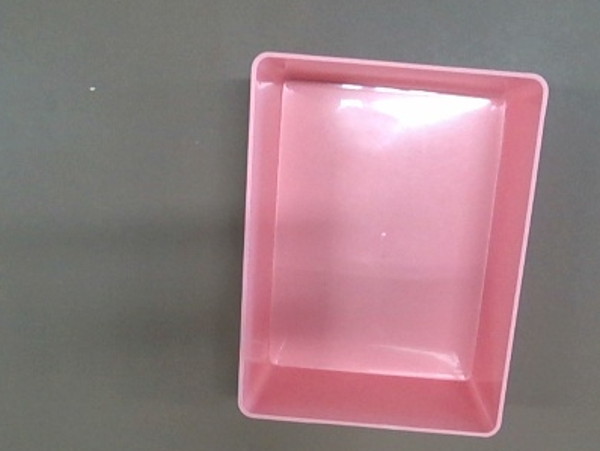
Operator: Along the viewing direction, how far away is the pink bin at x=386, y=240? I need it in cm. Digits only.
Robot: 59.1
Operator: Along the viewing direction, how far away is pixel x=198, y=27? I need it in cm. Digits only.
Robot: 58.2
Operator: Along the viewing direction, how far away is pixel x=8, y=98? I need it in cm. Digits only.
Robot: 61.6
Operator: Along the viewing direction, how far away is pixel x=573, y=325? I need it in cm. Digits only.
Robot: 58.1
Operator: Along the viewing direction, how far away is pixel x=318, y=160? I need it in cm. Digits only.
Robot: 58.7
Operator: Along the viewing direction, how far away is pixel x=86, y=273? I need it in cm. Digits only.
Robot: 63.6
